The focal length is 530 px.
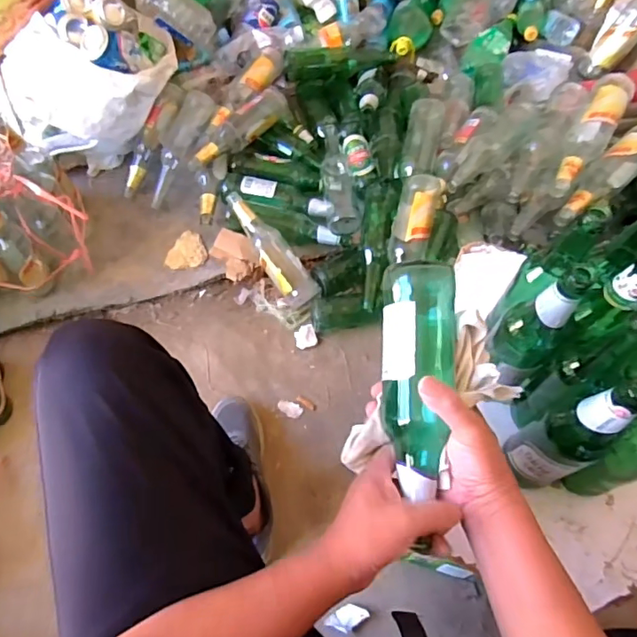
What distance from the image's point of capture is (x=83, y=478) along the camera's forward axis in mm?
415

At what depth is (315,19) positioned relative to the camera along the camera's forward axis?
4.121 ft

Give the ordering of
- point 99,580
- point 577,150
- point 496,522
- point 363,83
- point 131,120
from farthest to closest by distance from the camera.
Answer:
point 363,83
point 131,120
point 577,150
point 496,522
point 99,580

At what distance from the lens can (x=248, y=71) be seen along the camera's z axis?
1.124 m

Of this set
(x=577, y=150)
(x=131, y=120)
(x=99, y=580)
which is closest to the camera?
(x=99, y=580)

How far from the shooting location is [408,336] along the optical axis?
491 millimetres

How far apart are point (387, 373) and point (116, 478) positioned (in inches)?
10.11

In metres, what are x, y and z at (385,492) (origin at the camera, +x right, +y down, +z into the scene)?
(0.058, 0.154, 0.468)

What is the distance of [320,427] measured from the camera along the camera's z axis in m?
0.949

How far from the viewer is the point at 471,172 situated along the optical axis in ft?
3.256

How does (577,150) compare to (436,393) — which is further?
(577,150)

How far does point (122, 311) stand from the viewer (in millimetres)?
1017

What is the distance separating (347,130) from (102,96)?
48.9 cm

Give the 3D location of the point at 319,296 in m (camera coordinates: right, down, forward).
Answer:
(0.001, -0.041, 1.029)

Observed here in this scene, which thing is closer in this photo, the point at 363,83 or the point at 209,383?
the point at 209,383

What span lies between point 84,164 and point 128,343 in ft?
2.757

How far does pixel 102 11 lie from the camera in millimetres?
991

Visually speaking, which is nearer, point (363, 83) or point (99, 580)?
point (99, 580)

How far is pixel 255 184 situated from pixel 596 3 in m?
0.883

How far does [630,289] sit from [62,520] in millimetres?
561

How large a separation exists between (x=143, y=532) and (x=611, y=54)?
1.309 m

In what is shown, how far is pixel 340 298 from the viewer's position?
3.323 ft

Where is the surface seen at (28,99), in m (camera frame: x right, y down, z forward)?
(-0.559, -0.421, 0.994)
